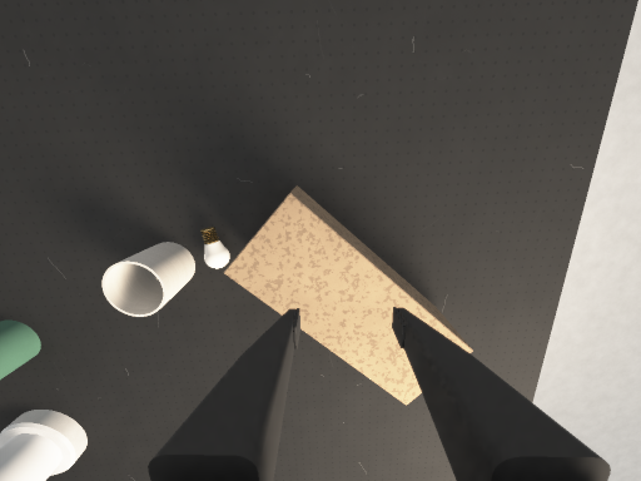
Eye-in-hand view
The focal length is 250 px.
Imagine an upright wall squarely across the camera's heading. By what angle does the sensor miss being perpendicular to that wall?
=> 17 deg
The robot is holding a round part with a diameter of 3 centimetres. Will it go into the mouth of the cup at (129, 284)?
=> yes
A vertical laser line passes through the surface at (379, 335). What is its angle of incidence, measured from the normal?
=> 0 deg
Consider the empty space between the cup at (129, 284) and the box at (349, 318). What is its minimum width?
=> 6 centimetres
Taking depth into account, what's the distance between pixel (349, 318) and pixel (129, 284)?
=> 20 centimetres
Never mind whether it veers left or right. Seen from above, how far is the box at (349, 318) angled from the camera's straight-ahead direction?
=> 44 deg
